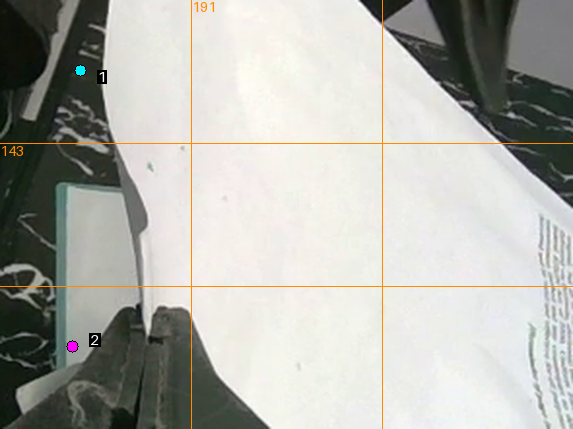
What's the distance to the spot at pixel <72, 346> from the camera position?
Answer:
The camera is 0.496 m from the spot at pixel <72, 346>.
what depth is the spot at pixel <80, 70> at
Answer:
The camera is 0.638 m from the spot at pixel <80, 70>.
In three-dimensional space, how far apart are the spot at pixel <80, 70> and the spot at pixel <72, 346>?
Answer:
I get 0.240 m.
